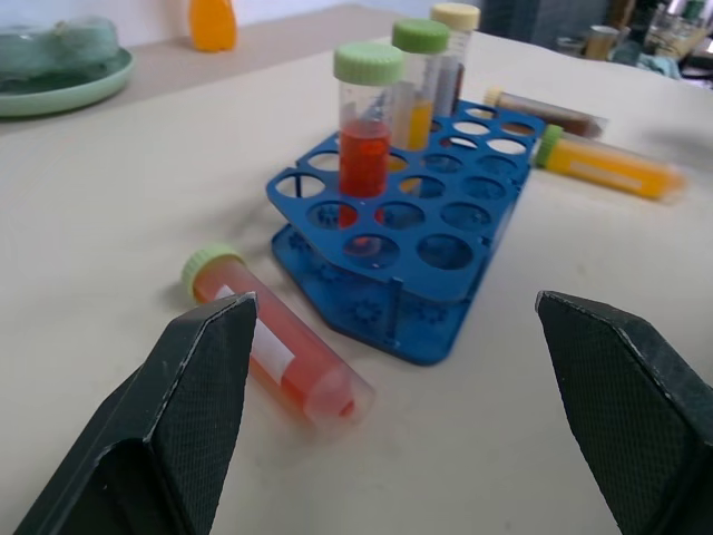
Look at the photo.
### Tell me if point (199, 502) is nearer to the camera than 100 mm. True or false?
true

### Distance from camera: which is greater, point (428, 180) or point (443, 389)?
point (428, 180)

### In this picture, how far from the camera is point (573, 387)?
~85 mm

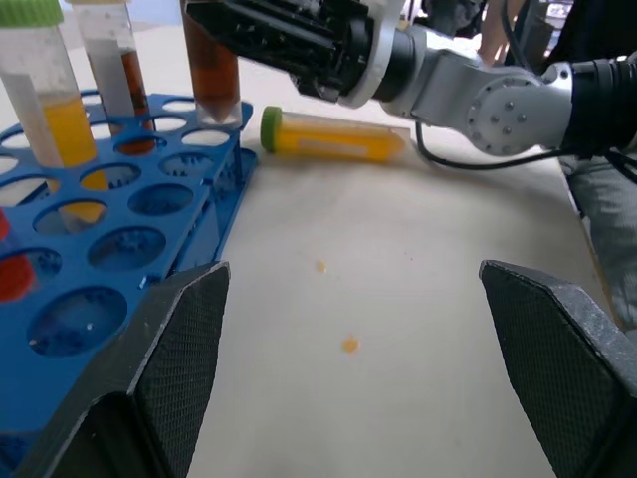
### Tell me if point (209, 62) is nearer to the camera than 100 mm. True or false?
false

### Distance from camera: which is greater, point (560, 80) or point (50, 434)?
point (560, 80)

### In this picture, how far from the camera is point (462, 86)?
~260 mm

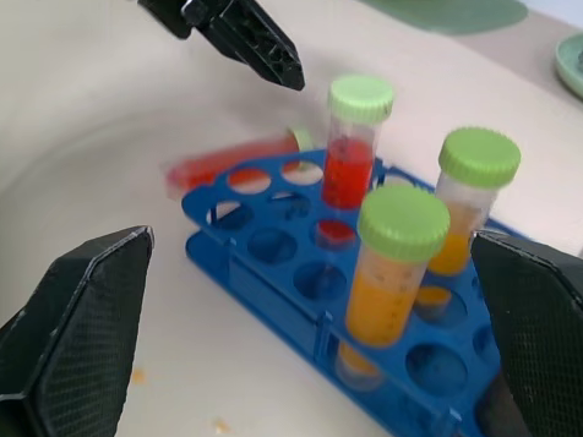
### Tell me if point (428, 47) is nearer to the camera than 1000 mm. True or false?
true

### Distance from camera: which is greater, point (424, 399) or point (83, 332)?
point (424, 399)

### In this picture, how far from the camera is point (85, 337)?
~66 mm

